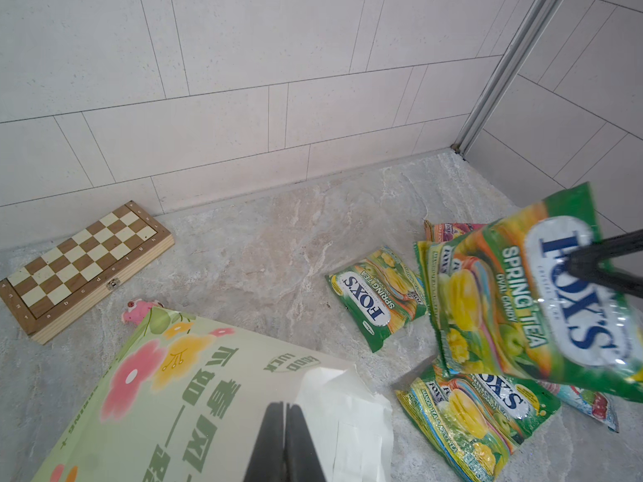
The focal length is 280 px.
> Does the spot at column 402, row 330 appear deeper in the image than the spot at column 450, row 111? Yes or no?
no
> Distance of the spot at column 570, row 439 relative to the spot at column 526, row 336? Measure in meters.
Close to 0.315 metres.
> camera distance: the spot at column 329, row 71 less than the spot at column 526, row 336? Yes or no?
no
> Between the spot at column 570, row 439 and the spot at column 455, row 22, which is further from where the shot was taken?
I think the spot at column 455, row 22.
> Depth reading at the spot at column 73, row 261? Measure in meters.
I'd estimate 0.393 metres.
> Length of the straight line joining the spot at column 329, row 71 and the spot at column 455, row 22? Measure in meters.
Somewhere around 0.259 metres.
